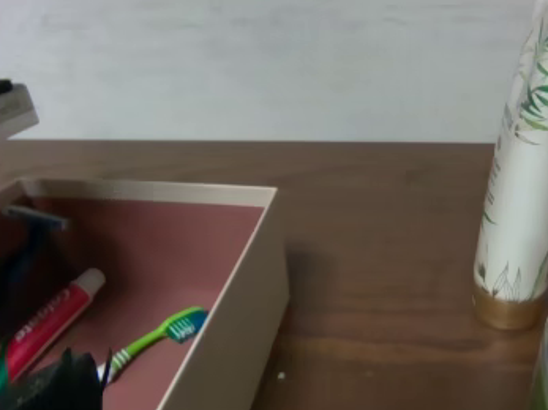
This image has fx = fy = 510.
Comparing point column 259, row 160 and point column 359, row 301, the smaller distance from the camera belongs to point column 359, row 301.
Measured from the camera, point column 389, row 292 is 370 mm away.
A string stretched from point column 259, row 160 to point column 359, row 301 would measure 267 mm.
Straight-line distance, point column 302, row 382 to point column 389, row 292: 100 mm.
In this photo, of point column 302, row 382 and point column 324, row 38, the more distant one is point column 324, row 38.
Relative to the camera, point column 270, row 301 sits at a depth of 324 mm.
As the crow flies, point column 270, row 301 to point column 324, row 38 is 339 mm.
